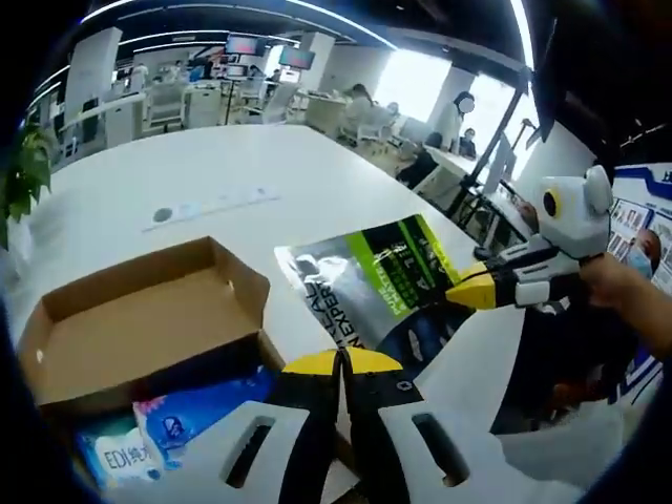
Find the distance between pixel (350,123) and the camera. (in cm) Approximately 270 cm.
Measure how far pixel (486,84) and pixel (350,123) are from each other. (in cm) approx 322 cm
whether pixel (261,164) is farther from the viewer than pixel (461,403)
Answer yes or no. yes
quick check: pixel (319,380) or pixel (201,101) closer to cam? Pixel (319,380) is the nearer one.
